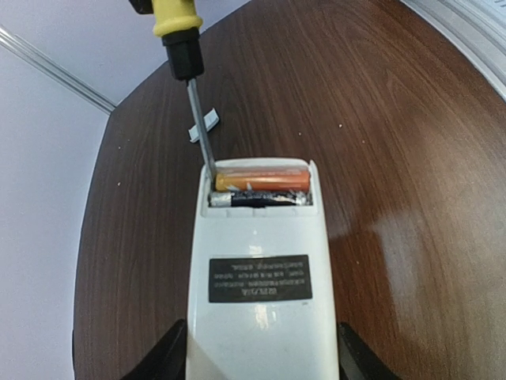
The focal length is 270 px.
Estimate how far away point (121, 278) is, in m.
0.34
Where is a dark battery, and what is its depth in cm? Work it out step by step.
Position in the image: (257, 199)
Opposite edges: (210, 198), (308, 200)
Size in pixels = √((308 − 210)² + (200 − 198)²) = 98 px
Physical size ≈ 4.2 cm
Distance from the camera = focal length × physical size / size in pixels = 270 × 4.2 / 98 = 11.6 cm
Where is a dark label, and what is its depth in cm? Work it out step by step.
Position in the image: (280, 277)
Opposite edges: (209, 281), (310, 277)
Size in pixels = √((310 − 209)² + (281 − 277)²) = 101 px
Physical size ≈ 3.6 cm
Distance from the camera = focal length × physical size / size in pixels = 270 × 3.6 / 101 = 9.6 cm
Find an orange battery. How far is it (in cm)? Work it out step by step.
Position in the image: (267, 178)
Opposite edges: (216, 179), (309, 179)
Size in pixels = 309 − 216 = 93 px
Physical size ≈ 4.2 cm
Distance from the camera = focal length × physical size / size in pixels = 270 × 4.2 / 93 = 12.2 cm
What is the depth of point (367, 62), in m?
0.25
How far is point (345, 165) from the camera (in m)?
0.22
